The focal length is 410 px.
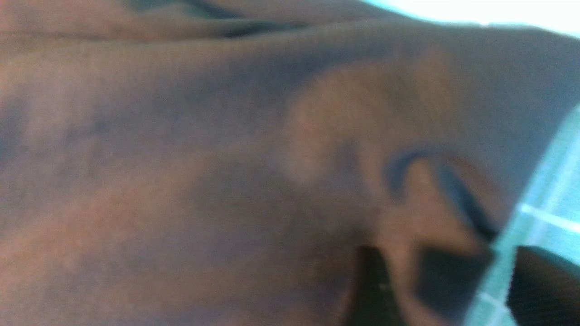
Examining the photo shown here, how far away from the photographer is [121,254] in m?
0.16

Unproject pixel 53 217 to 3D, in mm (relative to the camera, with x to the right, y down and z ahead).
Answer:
(-99, 19, 167)

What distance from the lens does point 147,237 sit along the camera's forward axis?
161 mm

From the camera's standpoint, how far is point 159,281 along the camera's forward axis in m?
0.16

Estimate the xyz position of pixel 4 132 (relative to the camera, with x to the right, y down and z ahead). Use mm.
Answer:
(-116, -15, 162)

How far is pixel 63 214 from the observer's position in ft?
0.55

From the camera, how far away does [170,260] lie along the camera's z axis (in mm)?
161

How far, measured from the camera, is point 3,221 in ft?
0.54

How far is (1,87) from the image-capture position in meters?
0.16

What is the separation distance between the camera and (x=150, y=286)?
16.2 cm

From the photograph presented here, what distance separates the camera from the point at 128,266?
0.532 ft
